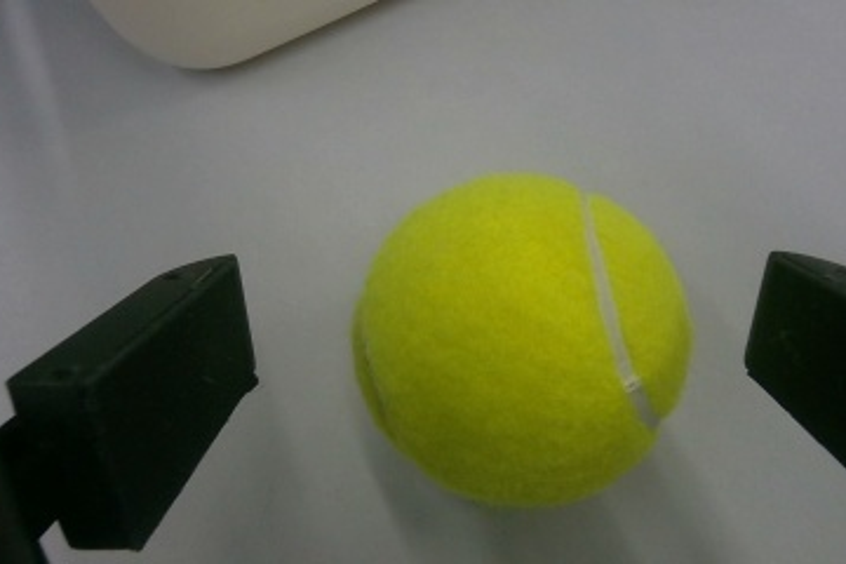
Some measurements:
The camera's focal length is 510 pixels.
Q: For a two-finger grasp, how wide is the ball (inches)? Round it. Digits only.
A: 2
Q: How much distance separates the camera from the ball (inches)? Round it. Digits only.
A: 3
